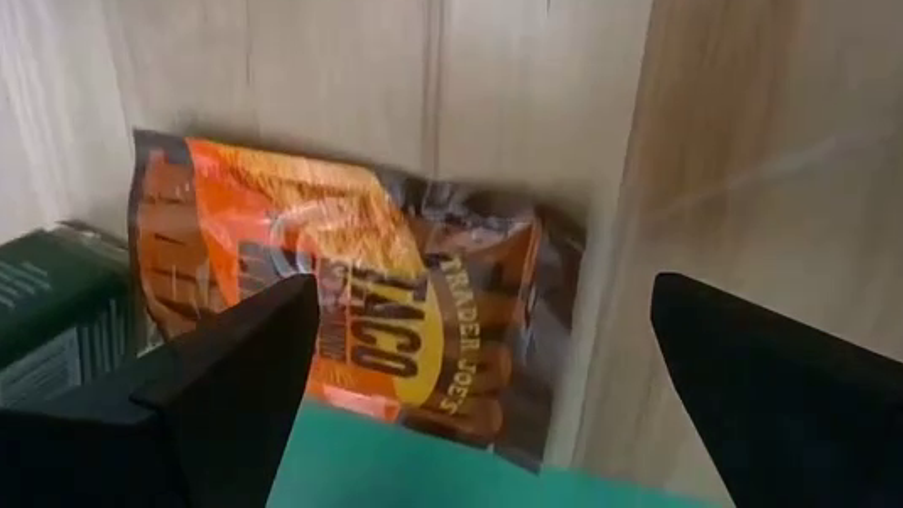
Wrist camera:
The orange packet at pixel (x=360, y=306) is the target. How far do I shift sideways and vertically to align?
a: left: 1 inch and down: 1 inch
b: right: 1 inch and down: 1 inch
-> a
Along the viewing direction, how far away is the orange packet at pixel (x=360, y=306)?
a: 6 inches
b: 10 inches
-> a
